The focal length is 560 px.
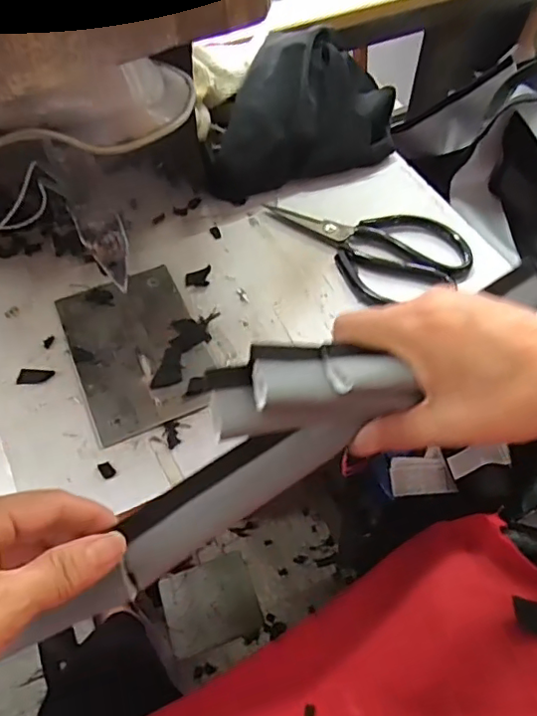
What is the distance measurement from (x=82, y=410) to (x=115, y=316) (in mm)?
83

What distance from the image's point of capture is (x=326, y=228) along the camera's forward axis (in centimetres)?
48.3

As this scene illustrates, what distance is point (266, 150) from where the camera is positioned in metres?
0.49

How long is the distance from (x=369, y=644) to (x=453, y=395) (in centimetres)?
33.0

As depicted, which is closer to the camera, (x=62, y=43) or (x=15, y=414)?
(x=62, y=43)

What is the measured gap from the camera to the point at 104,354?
16.50 inches

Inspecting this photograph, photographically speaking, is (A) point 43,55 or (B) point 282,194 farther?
(B) point 282,194

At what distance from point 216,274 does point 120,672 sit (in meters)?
0.47

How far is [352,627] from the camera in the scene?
50.9 centimetres

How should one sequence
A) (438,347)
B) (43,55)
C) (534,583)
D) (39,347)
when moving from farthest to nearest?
(534,583), (39,347), (438,347), (43,55)

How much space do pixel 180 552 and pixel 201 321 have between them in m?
0.20

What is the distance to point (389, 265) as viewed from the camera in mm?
468

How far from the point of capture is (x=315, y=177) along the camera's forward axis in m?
0.53

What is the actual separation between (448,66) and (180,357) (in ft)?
1.95

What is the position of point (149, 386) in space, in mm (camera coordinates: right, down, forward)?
(-85, 20, 402)

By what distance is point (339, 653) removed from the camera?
1.634 ft

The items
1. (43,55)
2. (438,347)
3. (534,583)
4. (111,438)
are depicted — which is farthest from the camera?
(534,583)

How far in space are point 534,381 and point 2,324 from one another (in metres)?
0.38

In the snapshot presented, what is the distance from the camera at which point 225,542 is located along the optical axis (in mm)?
1025

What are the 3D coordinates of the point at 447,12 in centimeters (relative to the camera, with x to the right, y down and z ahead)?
(21.7, -42.0, 68.5)

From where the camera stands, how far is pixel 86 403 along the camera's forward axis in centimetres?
39.6

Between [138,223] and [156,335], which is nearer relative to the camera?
[156,335]

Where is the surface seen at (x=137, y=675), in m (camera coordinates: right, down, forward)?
(-0.151, 0.366, 0.648)
